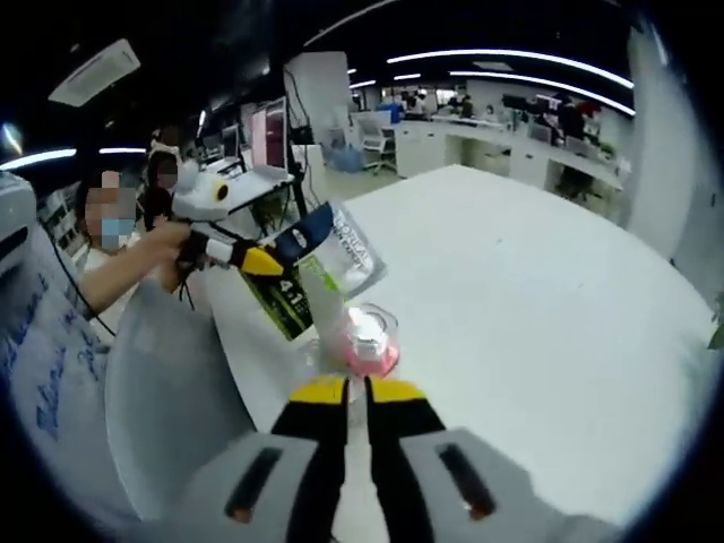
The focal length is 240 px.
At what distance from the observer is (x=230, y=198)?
0.28 m

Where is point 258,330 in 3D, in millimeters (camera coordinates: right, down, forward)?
(-176, 104, 376)

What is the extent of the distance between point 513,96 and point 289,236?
534.3 cm

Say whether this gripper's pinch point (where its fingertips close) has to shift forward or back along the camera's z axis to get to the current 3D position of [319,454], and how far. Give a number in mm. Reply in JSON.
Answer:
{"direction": "back", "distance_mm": 75}

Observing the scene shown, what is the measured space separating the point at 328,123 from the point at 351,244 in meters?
4.23

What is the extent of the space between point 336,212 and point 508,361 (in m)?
0.31

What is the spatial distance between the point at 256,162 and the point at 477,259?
82.9cm

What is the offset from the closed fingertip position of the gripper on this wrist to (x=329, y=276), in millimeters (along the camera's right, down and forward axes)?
(-48, -48, 156)

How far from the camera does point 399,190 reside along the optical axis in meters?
0.79

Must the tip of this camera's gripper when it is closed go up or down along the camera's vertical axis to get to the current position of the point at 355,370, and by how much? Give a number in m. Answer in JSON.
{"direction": "down", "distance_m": 0.025}

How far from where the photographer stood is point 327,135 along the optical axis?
373.5 cm

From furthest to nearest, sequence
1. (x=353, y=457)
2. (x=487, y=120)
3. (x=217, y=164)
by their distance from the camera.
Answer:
1. (x=487, y=120)
2. (x=217, y=164)
3. (x=353, y=457)

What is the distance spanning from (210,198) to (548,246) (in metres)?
0.69

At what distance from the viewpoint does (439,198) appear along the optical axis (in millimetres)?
708

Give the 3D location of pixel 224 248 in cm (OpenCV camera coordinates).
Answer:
(-15.7, -2.6, 24.3)

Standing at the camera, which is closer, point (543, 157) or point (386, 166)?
point (543, 157)

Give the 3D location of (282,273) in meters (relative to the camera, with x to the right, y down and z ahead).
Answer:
(-0.094, 0.003, 0.276)

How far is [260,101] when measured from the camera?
3820mm

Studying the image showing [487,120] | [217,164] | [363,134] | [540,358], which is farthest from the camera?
[487,120]

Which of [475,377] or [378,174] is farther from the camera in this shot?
[378,174]

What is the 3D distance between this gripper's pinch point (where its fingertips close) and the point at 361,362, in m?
0.05

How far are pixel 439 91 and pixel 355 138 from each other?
2.96 m

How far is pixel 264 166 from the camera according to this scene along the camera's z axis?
2.416ft

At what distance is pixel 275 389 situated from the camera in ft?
0.94

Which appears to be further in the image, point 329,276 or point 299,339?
point 299,339

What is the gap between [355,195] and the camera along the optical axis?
2665 mm

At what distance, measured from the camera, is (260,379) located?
30.2cm
